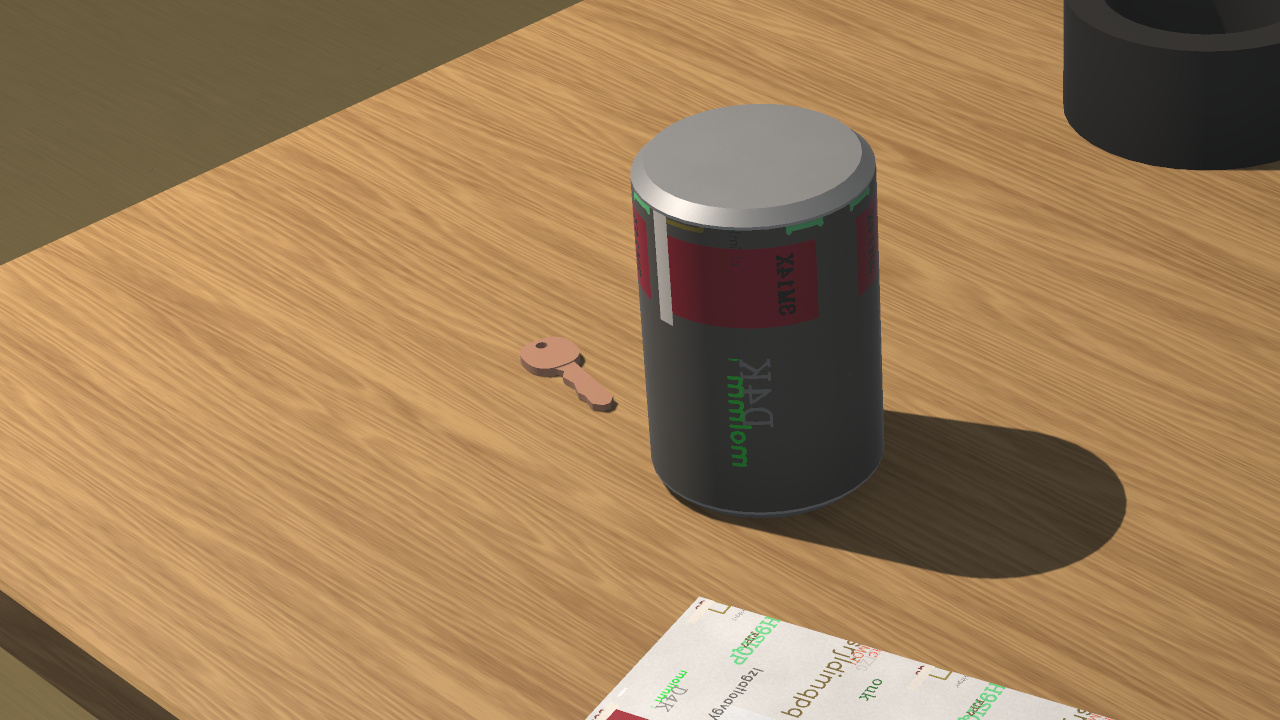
which one closer to camera, the can located at (760, 308) or point (750, 94)? Answer in a sentence.
Out of the can located at (760, 308) and point (750, 94), closest to the camera is the can located at (760, 308).

camera to point (628, 239) distance pls
Answer in a sentence.
The distance between the lens and point (628, 239) is 45.5 in.

What's the depth of the key located at (567, 366) in this frame? Answer in a sentence.
The key located at (567, 366) lies at roughly 42.6 in from the camera.

Is it point (446, 211) or point (663, 701) that's closer to the camera? Answer in a sentence.
Measured from the camera, the closer of point (446, 211) and point (663, 701) is point (663, 701).

What distance is point (176, 215) from the camera at? Answer in a sentence.
Point (176, 215) lies at roughly 47.0 in from the camera.

